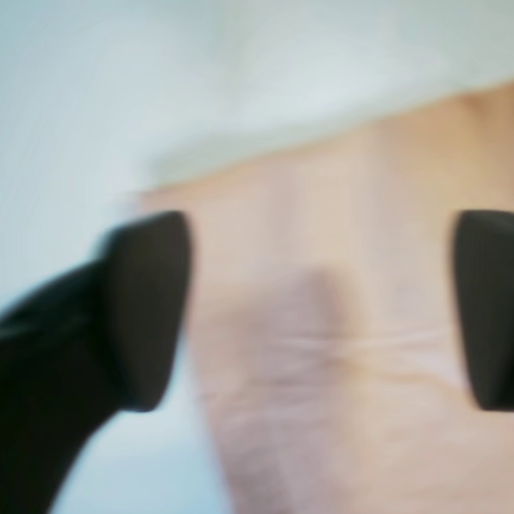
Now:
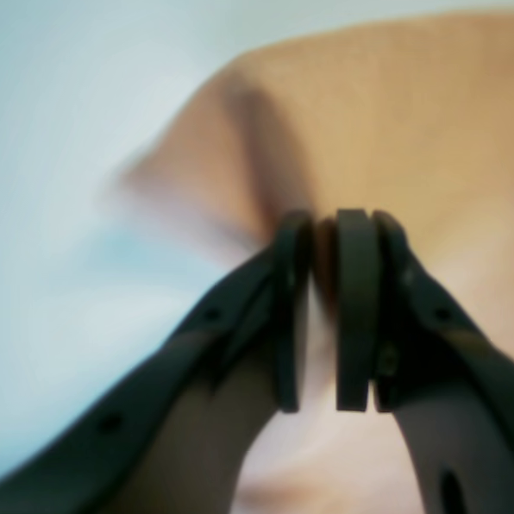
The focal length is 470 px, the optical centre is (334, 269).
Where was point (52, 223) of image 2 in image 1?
[125, 125]
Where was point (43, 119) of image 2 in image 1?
[114, 9]
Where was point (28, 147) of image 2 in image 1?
[96, 38]
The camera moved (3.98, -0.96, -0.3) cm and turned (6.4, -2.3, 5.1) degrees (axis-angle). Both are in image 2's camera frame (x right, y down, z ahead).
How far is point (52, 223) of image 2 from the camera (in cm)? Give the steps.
Same point in image 1: (125, 125)
Lens distortion: small
Corrected for the turn = (125, 125) rotated by (-6.4, 2.3, -5.1) degrees = (143, 200)
Disparity in x = 143 - 52 = 91 px
Pixels from centre = 143 - 334 = -191 px
Depth = (focal length · move right - pixels from centre · move ahead) / disparity = (470 · 3.98 - (-191) · (-0.3)) / 91 = (1870.6 - 57.3) / 91 = 1813.3 / 91 = 19.9 cm
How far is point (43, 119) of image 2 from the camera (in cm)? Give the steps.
Same point in image 1: (114, 9)
Lens distortion: small
Corrected for the turn = (114, 9) rotated by (-6.4, 2.3, -5.1) degrees = (128, 96)
Disparity in x = 128 - 43 = 85 px
Pixels from centre = 128 - 334 = -206 px
Depth = (focal length · move right - pixels from centre · move ahead) / disparity = (470 · 3.98 - (-206) · (-0.3)) / 85 = (1870.6 - 61.8) / 85 = 1808.8 / 85 = 21.3 cm
